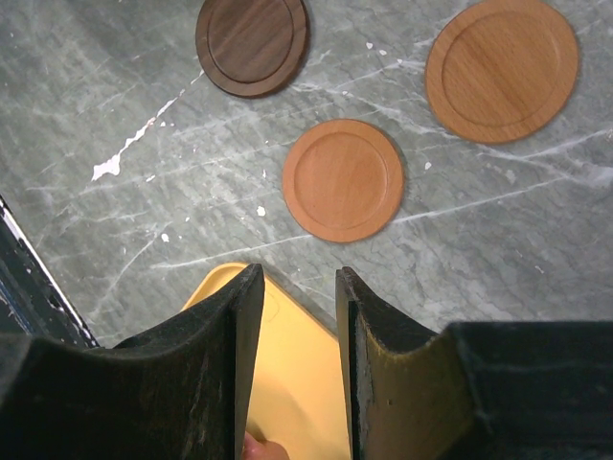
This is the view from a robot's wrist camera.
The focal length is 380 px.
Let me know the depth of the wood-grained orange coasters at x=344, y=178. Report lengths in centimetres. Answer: 27.5 cm.
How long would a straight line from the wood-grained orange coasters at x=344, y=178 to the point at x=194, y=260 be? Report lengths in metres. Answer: 0.149 m.
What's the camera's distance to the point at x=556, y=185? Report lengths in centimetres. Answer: 24.5 cm.
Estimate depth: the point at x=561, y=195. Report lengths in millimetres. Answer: 245 mm.
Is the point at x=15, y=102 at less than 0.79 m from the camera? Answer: Yes.
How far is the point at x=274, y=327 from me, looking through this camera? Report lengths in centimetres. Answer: 31.2 cm.
